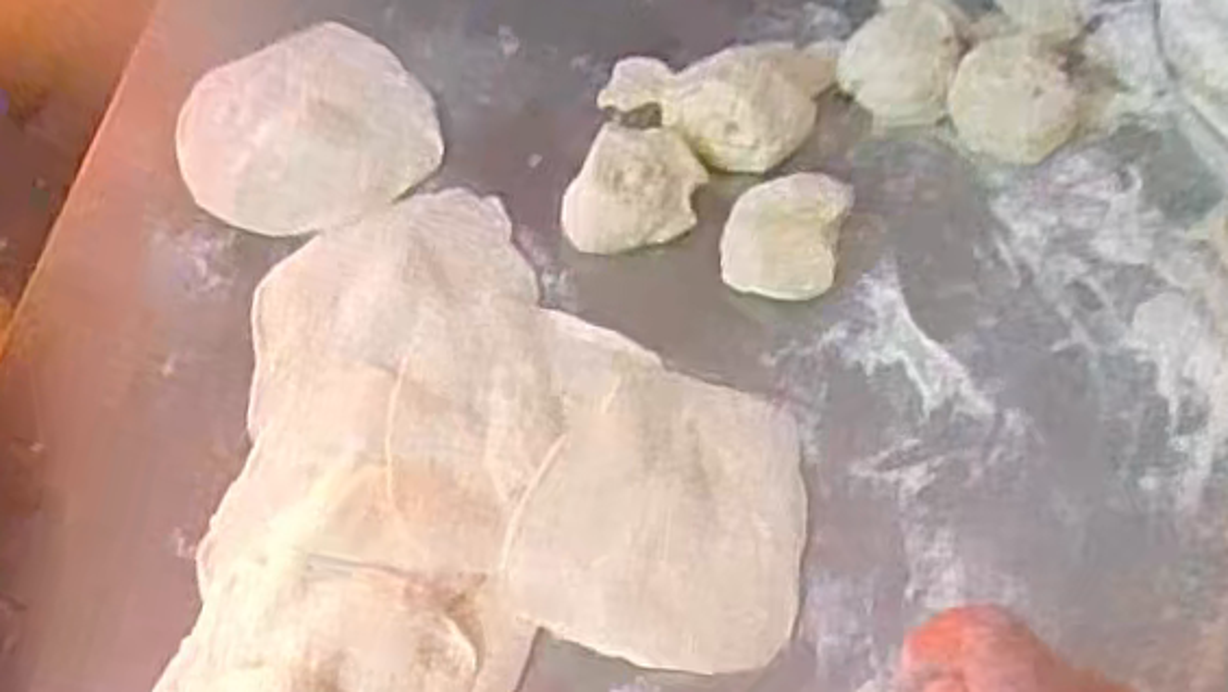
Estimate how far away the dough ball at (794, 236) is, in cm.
52.5
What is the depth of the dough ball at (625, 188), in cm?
54.0
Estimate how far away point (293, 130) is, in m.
0.567
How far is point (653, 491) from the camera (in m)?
0.477
